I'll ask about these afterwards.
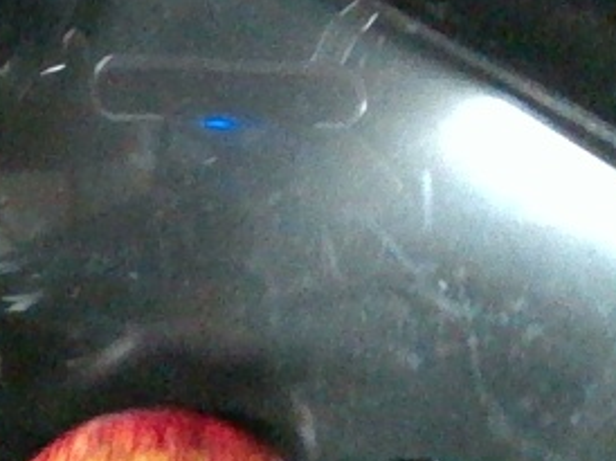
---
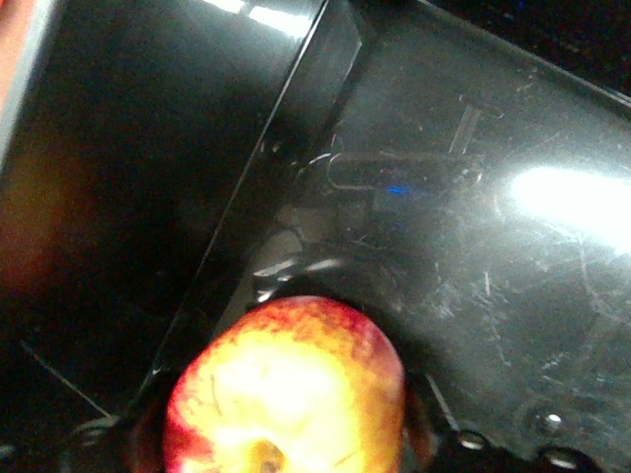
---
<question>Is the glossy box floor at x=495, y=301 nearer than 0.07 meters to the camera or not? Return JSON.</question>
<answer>{"result": false}</answer>
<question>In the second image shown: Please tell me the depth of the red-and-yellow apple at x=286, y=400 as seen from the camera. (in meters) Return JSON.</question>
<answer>{"result_m": 0.111}</answer>
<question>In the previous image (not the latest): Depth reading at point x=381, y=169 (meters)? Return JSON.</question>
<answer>{"result_m": 0.175}</answer>
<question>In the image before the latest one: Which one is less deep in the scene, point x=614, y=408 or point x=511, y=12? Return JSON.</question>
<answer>{"result": "point x=511, y=12"}</answer>
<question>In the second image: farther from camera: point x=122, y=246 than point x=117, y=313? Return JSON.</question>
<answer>{"result": false}</answer>
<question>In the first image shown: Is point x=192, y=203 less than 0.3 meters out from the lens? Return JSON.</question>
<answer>{"result": true}</answer>
